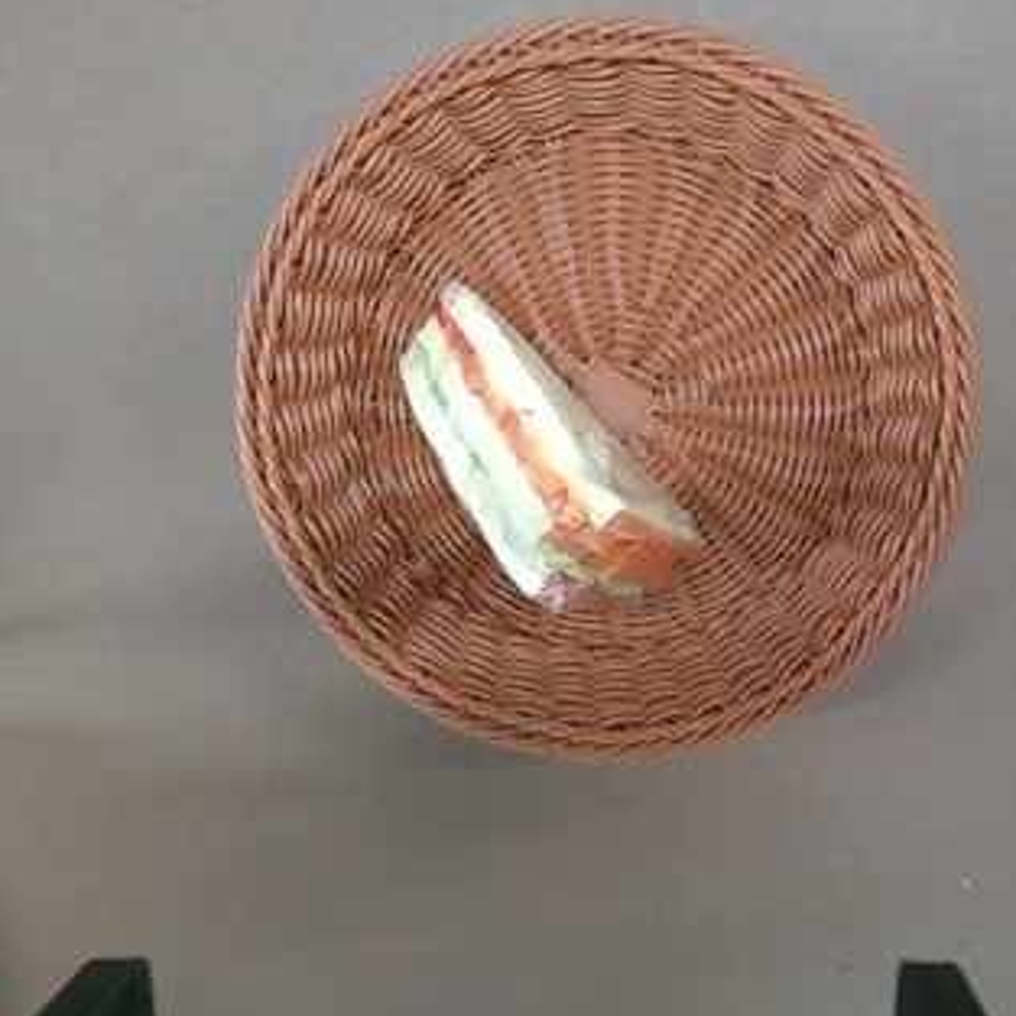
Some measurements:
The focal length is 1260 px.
Operator: Find the round reddish-brown wicker basket. Give the pixel, then the depth in centimeters.
Robot: (365, 209), 49.6 cm
Operator: sandwich visible? Reply YES or NO.
Robot: YES
